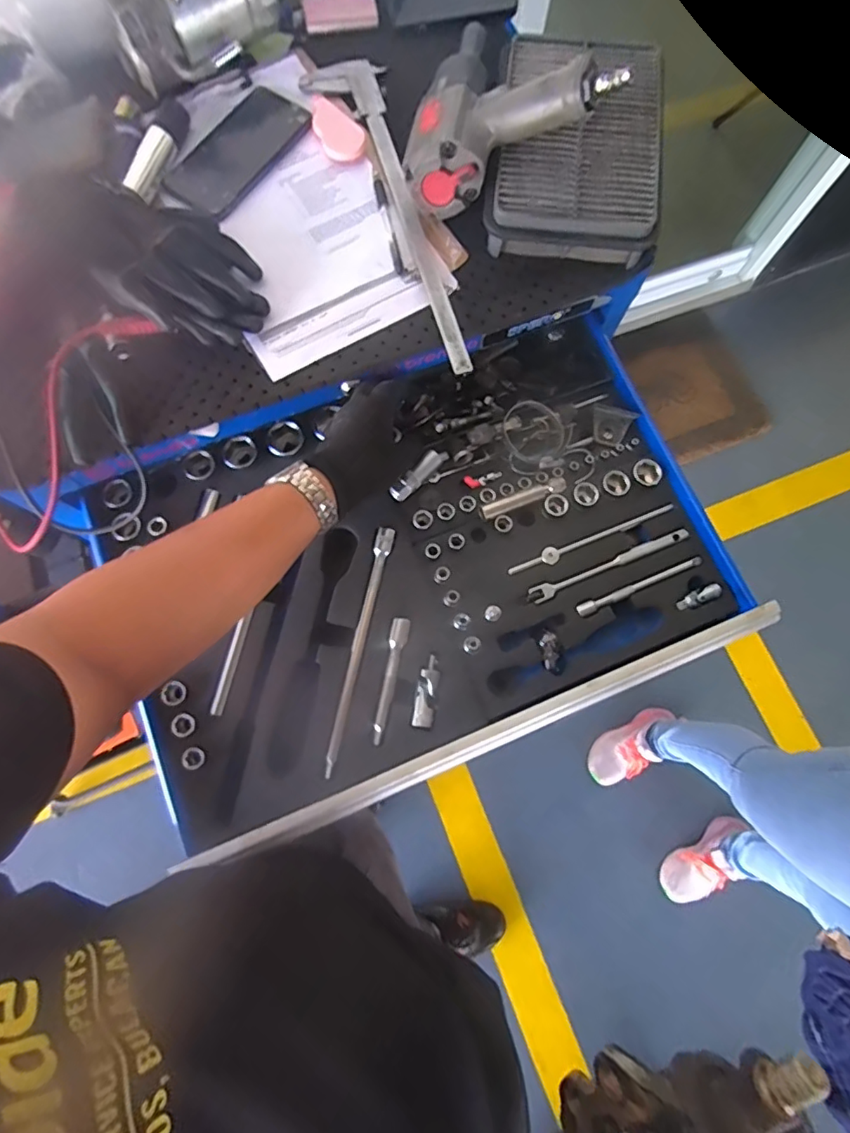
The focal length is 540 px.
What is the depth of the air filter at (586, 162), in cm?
54.1
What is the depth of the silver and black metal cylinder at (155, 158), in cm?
54.7
